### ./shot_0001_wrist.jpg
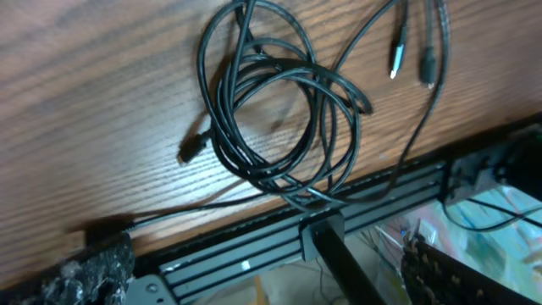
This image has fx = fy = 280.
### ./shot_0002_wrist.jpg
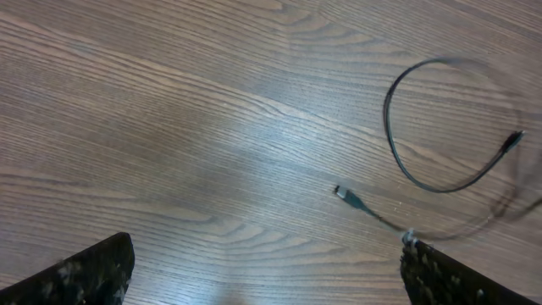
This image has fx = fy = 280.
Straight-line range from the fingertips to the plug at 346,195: 29.5 cm.
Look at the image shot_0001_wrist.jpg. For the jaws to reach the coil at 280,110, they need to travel 0.8 cm right, 0.5 cm up and 14.3 cm forward.
